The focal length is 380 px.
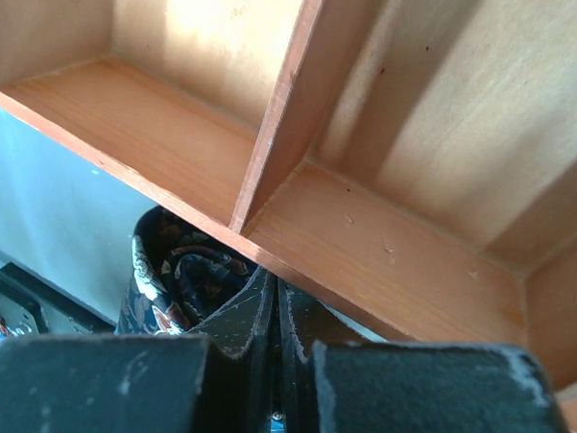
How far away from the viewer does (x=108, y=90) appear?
4.84 inches

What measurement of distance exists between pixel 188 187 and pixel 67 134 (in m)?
0.04

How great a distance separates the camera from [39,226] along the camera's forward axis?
0.819 ft

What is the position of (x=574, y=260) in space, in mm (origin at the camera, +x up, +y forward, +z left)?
(-12, 102, -78)

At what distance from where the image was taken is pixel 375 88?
0.11m

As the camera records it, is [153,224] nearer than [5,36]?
No

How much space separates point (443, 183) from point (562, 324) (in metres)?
0.05

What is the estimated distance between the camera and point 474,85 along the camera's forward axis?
0.318 ft

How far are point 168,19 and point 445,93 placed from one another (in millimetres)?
90

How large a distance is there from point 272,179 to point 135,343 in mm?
68

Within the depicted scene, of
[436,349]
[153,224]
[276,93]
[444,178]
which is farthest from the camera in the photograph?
[153,224]

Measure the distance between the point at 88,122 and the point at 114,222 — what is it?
0.364ft

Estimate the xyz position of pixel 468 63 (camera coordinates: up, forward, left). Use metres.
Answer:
(0.039, 0.095, -0.046)

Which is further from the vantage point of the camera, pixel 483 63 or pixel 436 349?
pixel 483 63

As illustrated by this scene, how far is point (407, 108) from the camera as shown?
107mm

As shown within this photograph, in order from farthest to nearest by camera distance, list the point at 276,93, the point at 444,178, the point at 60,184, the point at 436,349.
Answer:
the point at 60,184
the point at 444,178
the point at 276,93
the point at 436,349

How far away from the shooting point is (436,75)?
9.9cm

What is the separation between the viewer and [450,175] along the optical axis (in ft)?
0.37

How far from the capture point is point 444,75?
0.323 ft

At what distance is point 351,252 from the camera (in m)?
0.11

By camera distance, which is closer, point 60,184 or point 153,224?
point 153,224

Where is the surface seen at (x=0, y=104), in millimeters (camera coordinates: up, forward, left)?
(33, 110, 86)
